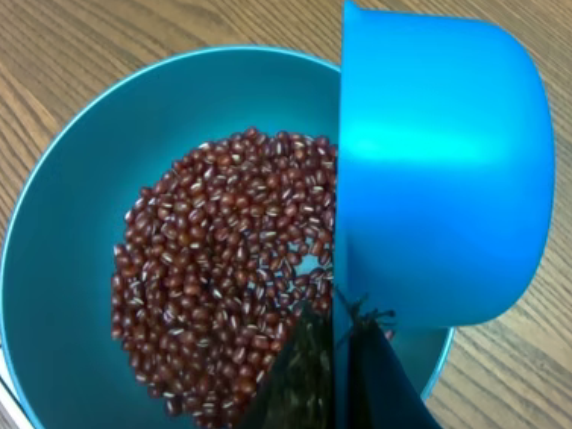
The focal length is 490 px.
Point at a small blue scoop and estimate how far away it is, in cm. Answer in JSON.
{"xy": [446, 176], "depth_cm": 9.7}
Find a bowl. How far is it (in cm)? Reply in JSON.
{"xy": [226, 88], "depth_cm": 22.1}
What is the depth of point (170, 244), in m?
0.228
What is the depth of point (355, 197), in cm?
9.5
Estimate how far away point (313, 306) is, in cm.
22.4
